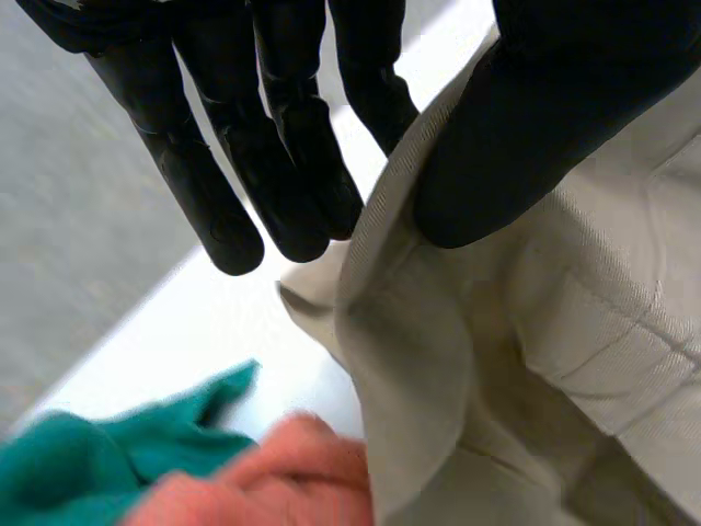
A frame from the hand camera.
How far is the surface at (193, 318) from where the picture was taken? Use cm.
54.4 cm
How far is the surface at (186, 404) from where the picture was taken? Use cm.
34.3 cm
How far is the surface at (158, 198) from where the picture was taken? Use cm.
67.5 cm
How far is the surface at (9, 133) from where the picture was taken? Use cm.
55.6 cm
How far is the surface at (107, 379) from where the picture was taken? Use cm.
56.2 cm
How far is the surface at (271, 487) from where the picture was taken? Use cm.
20.8 cm
